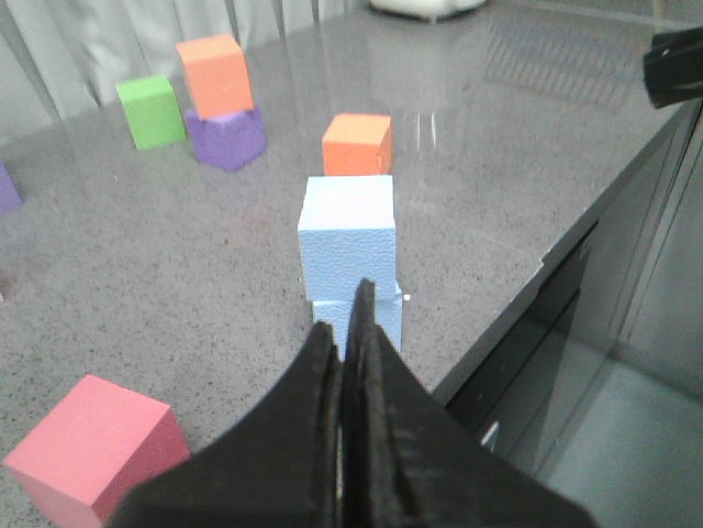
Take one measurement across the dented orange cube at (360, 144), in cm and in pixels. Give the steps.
Actual size: about 7.2 cm
Edges: (323, 144), (391, 144)
Size in the image = 391 - 323 = 68 px
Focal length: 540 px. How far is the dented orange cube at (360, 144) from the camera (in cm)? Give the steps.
Distance from the camera = focal length * actual size / size in the image = 540 * 7.2 / 68 = 57.2 cm
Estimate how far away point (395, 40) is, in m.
0.93
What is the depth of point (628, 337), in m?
1.39
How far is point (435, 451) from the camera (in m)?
0.07
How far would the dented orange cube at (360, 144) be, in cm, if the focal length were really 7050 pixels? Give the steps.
Distance from the camera = focal length * actual size / size in the image = 7050 * 7.2 / 68 = 746.5 cm
